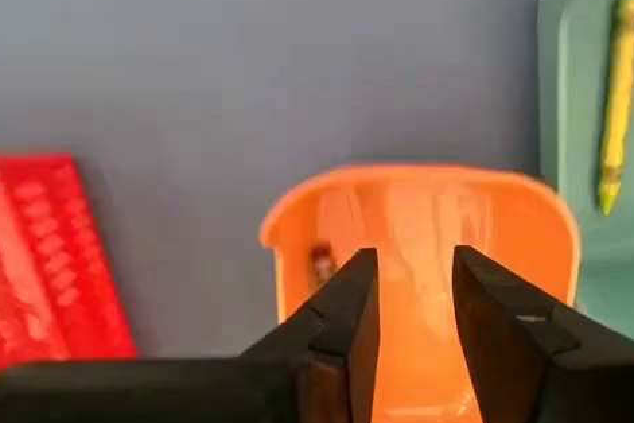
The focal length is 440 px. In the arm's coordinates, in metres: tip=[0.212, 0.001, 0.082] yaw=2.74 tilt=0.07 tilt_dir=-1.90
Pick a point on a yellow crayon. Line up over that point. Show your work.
Yellow crayon: pixel (629, 16)
Spot straight below the gripper: (397, 190)
Error right in the image: about 0.085 m
Error up in the image: about 0.070 m
Image right, in the arm's axes = (cos(yaw), sin(yaw)) = (cos(2.74), sin(2.74)) = (-0.920, 0.391)
Image up, in the arm's axes = (-sin(yaw), cos(yaw)) = (-0.391, -0.920)
Move = error right * image right + error up * image up = 0.085 * (-0.920, 0.391) + 0.070 * (-0.391, -0.920) = (-0.106, -0.031) m
Target = tip + move = (0.212, 0.001) + (-0.106, -0.031) = (0.106, -0.030) m
Distance to move = sqrt((-0.106)^2 + (-0.031)^2) = 0.110 m
Lined up already (within 0.02 m)? 0.110 >= 0.02, so no
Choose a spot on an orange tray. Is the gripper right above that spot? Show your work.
Orange tray: pixel (407, 209)
Spot straight below the gripper: (397, 190)
Error right in the image: about 0.004 m
Error up in the image: about -0.008 m
Image right, in the arm's axes = (cos(yaw), sin(yaw)) = (cos(2.74), sin(2.74)) = (-0.920, 0.391)
Image up, in the arm's axes = (-sin(yaw), cos(yaw)) = (-0.391, -0.920)
Move = error right * image right + error up * image up = 0.004 * (-0.920, 0.391) + (-0.008) * (-0.391, -0.920) = (-0.001, 0.009) m
Target = tip + move = (0.212, 0.001) + (-0.001, 0.009) = (0.211, 0.010) m
Distance to move = sqrt((-0.001)^2 + 0.009^2) = 0.009 m
Lined up (within 0.02 m)? 0.009 < 0.02, so yes
